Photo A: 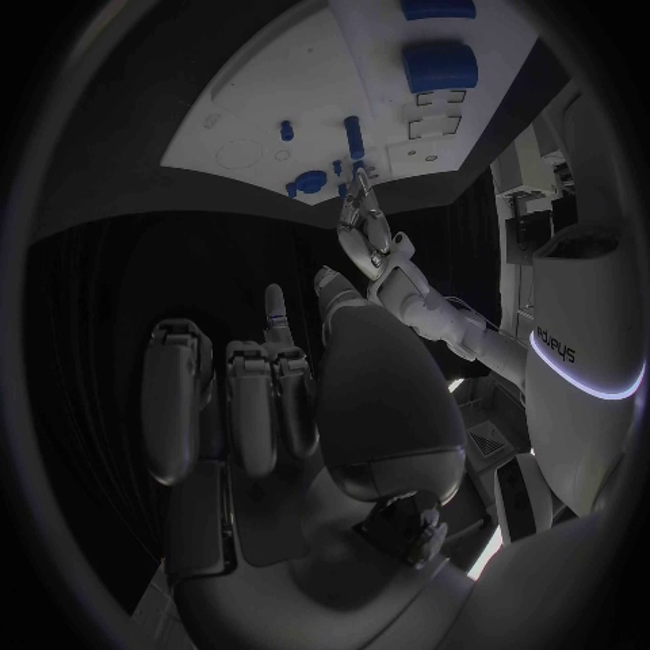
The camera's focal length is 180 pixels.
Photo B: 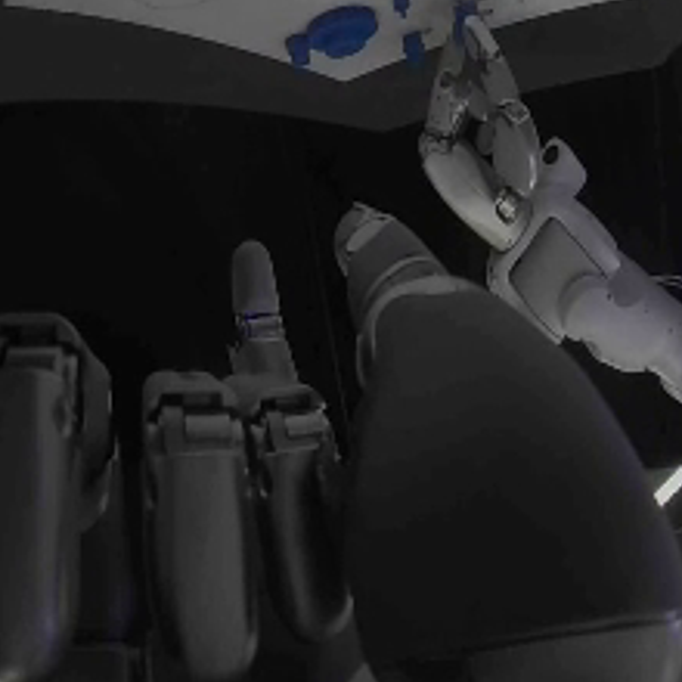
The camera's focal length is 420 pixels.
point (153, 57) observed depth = 11.5 inches
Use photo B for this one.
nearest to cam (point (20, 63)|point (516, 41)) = Point (20, 63)
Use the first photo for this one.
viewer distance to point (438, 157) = 9.1 inches
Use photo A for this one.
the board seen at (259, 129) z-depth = 5.8 inches
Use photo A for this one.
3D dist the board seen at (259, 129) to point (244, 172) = 3.9 inches
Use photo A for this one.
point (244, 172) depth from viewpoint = 9.1 inches
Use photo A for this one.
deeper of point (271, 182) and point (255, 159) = Point (271, 182)
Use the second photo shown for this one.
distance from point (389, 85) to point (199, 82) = 10.5 inches
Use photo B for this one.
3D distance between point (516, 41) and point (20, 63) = 19.5 inches
